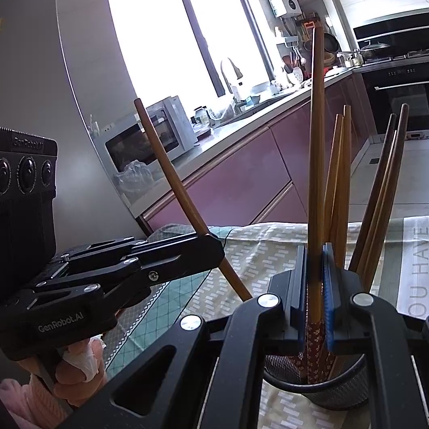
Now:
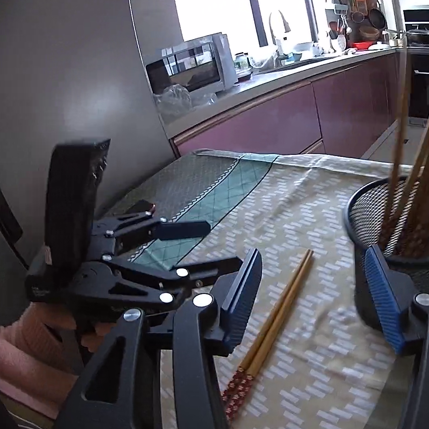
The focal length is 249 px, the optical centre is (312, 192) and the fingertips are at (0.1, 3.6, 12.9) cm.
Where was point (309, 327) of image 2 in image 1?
[264, 406]
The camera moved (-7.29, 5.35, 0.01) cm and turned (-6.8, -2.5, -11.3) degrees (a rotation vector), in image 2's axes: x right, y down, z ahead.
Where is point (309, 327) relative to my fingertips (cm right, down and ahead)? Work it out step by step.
Same point in image 1: (264, 406)
Lens distortion: too large to triangulate
Depth by eye ≈ 19.2 cm
Right of the camera ≈ -0.2 cm
Down from the camera ≈ 11.7 cm
From the fingertips = (right, down, depth) - fingertips = (-0.2, 11.7, 19.2) - (0.1, 3.6, 12.9) = (-0.3, 8.1, 6.3) cm
Between the fingers? no
